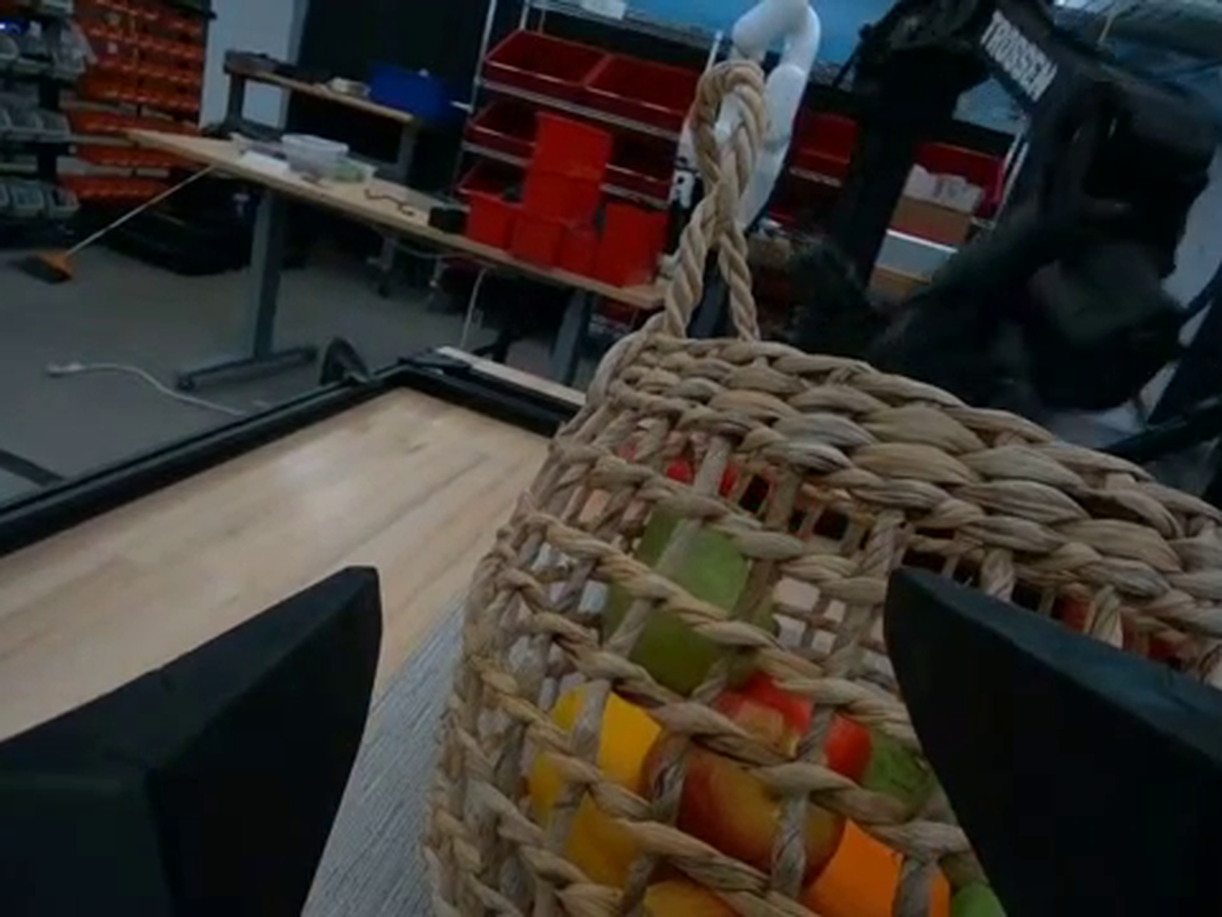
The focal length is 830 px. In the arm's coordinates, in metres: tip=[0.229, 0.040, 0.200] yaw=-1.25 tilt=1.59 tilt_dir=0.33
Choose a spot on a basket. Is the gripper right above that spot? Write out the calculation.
Basket: at (846, 533)
Spot straight below the gripper: below the image
Gap right in the image ≈ 0.053 m
Gap up in the image ≈ 0.070 m
Image right, in the arm's axes = (cos(yaw), sin(yaw)) = (cos(-1.25), sin(-1.25)) = (0.315, -0.949)
Image up, in the arm's axes = (-sin(yaw), cos(yaw)) = (0.949, 0.315)
Move = gap right × image right + gap up × image up = 0.053 × (0.315, -0.949) + 0.070 × (0.949, 0.315) = (0.083, -0.028) m
New position = tip + move = (0.229, 0.040) + (0.083, -0.028) = (0.312, 0.012) m
Length of the move = √(0.083² + (-0.028)²) = 0.088 m
Lined up (within 0.02 m)? 0.088 ≥ 0.02, so no
